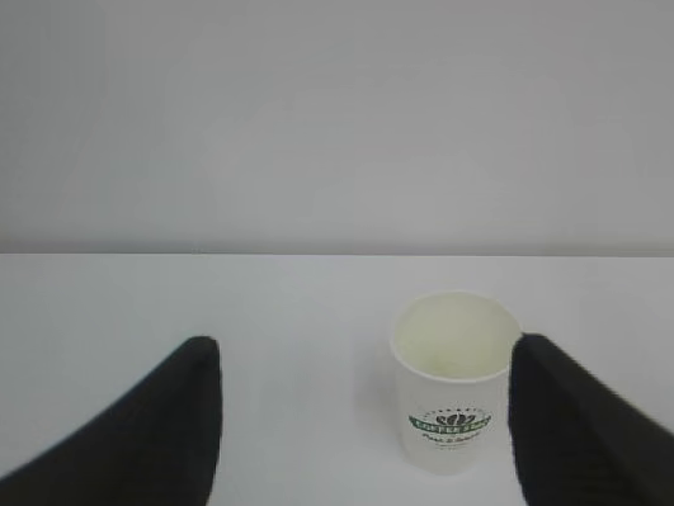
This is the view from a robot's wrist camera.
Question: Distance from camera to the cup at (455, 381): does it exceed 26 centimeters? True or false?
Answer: true

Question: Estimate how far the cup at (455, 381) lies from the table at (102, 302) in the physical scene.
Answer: ~37.0 centimeters

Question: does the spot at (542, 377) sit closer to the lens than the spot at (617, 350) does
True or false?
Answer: true

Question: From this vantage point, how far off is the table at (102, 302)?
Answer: ~60.4 centimeters

